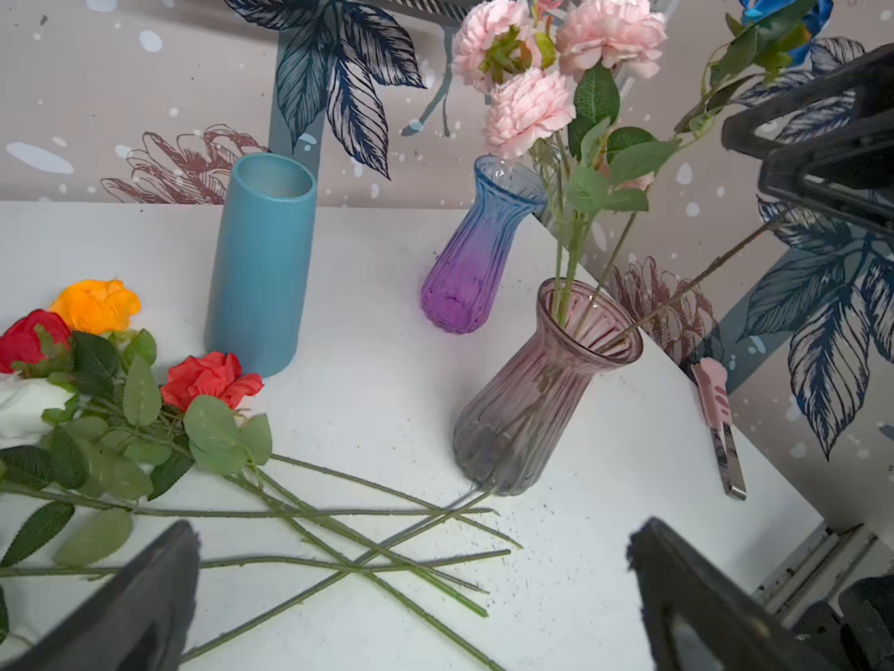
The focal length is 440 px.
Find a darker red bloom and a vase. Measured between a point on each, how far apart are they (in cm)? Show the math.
Darker red bloom: pixel (14, 348), depth ≈ 38.0 cm
Vase: pixel (509, 426), depth ≈ 43.2 cm
Gap in the image plane ≈ 44.7 cm
Depth gap = 43.2 - 38.0 = 5.2 cm
Distance = √(gap in the image plane² + depth gap²) = √(44.7² + 5.2²) = 45.0 cm
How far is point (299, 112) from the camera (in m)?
0.68
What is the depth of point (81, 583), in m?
0.32
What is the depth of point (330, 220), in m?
0.75
